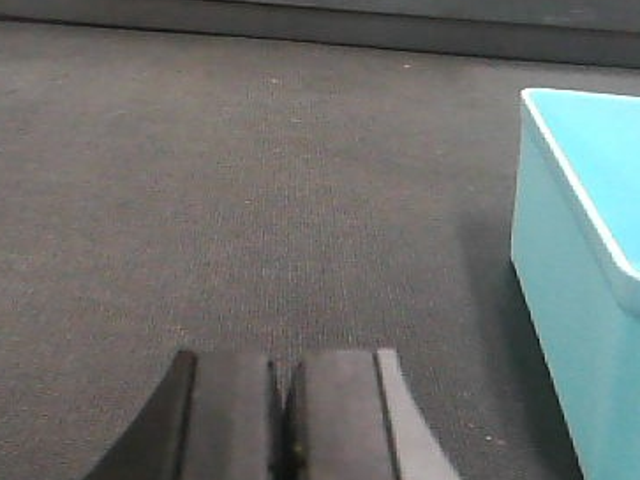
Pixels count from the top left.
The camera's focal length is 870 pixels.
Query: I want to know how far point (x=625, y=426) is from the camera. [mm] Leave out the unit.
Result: 327
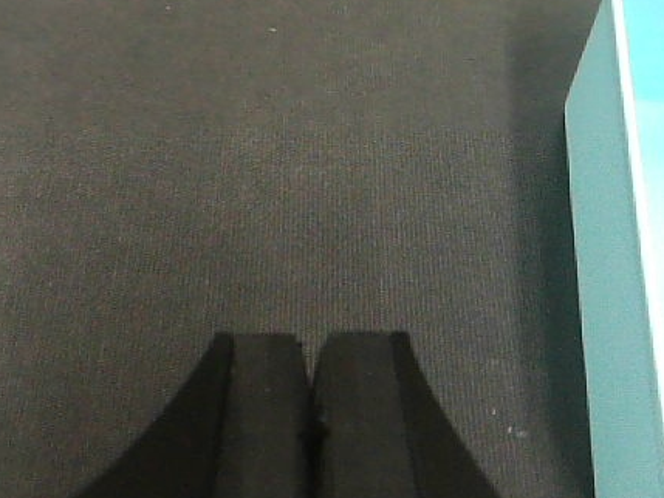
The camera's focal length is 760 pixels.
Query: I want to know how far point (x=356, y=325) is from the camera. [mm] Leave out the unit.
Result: 366
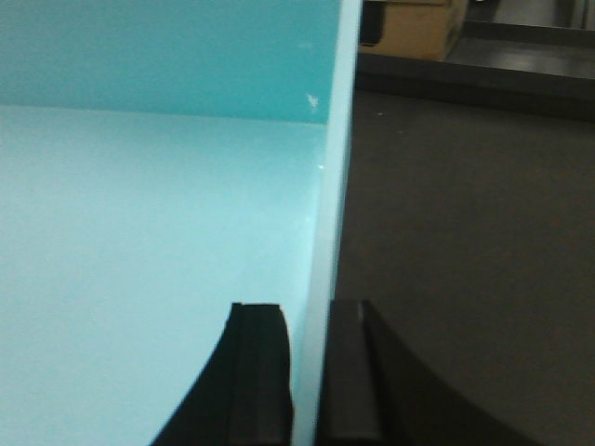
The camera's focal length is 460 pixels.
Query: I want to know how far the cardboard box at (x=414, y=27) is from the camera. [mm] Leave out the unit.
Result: 812
